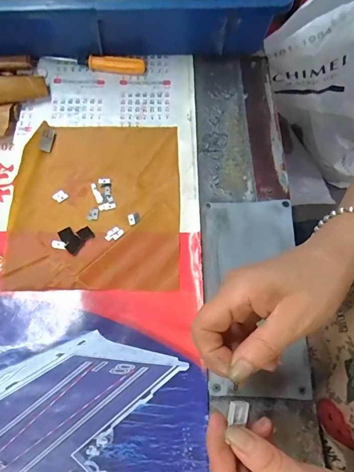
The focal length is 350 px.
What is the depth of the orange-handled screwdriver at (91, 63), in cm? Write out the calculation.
Opposite edges: (43, 58), (146, 65)
True span across the line of sight ≈ 12.7 cm
Span in pixels = √((146 - 43)² + (65 - 58)²) = 103 px
Distance = focal length · true span / span in pixels = 350 · 12.7 / 103 = 43.2 cm
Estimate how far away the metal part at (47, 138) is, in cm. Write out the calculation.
Opposite edges: (51, 127), (43, 152)
True span across the line of sight ≈ 3.0 cm
Span in pixels = √((51 - 43)² + (152 - 127)²) = 26 px
Distance = focal length · true span / span in pixels = 350 · 3.0 / 26 = 40.4 cm
